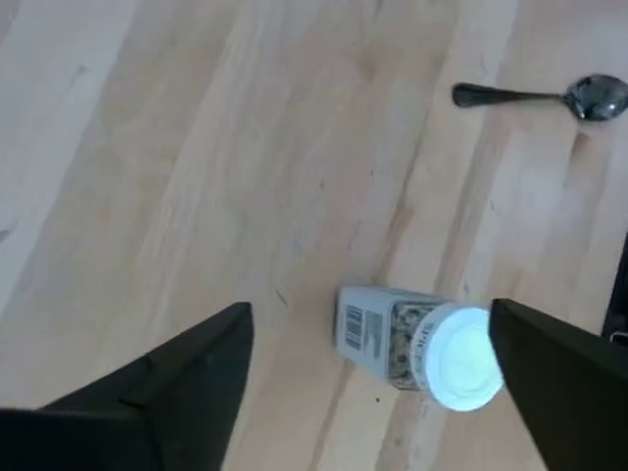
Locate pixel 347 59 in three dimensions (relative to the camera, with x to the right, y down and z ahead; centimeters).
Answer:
(2.2, -11.4, 27.5)

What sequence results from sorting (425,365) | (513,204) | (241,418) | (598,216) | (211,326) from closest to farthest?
(211,326) < (425,365) < (241,418) < (513,204) < (598,216)

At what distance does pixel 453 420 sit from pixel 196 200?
23.6cm

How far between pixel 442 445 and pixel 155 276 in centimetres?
23.1

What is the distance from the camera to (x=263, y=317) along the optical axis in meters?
0.255

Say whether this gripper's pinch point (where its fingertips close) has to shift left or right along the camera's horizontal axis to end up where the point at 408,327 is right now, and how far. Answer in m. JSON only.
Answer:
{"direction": "right", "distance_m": 0.029}

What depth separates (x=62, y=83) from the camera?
0.723 ft

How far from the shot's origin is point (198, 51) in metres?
0.243

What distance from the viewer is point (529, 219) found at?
329mm

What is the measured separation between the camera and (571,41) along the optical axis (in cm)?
34.7

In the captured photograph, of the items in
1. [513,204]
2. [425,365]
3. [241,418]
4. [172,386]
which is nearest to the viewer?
[172,386]

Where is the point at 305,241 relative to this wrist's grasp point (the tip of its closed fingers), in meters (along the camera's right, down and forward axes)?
(-0.019, -0.016, 0.156)

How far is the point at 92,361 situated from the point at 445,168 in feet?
0.827

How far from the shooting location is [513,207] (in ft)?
1.063

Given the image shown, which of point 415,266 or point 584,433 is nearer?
point 584,433

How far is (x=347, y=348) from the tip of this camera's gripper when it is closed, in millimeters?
148

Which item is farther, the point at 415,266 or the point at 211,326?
the point at 415,266

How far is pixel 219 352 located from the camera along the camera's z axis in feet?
0.272

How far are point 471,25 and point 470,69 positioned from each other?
33 mm

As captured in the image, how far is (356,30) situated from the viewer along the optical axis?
0.278m

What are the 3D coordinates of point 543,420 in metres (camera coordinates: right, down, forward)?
(0.046, 0.037, 0.082)

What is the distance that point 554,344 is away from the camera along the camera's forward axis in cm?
7.8

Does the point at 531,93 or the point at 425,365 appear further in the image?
the point at 531,93

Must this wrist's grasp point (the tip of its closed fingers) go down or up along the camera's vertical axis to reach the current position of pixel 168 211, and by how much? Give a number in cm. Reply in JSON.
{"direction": "up", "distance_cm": 3.4}

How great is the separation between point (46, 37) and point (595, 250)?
420mm

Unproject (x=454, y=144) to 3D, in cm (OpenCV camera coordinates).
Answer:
(10.2, -6.6, 30.5)

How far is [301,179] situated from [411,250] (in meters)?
0.092
